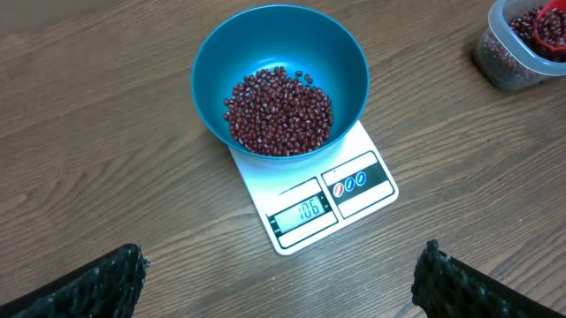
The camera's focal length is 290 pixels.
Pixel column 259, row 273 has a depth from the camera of 31.0 cm.
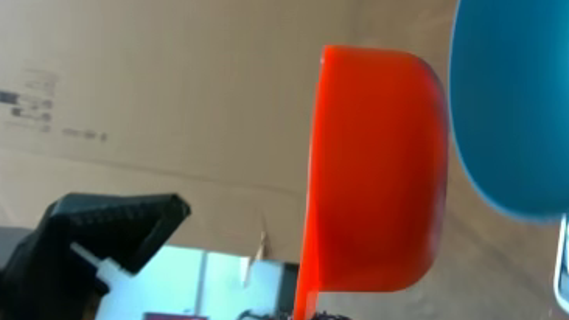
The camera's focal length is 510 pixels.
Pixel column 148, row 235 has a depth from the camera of 31.8 cm.
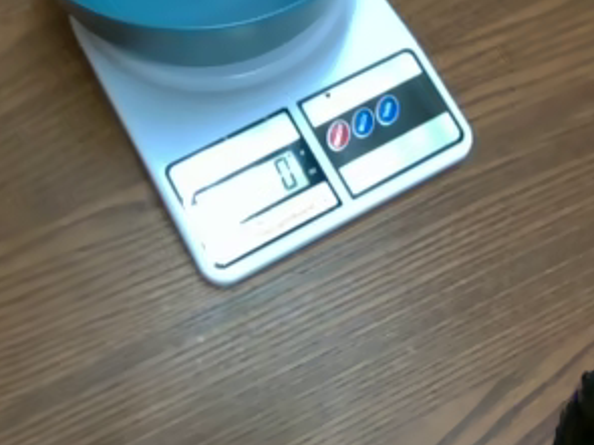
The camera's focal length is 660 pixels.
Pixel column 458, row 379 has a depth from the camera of 31.3 cm.
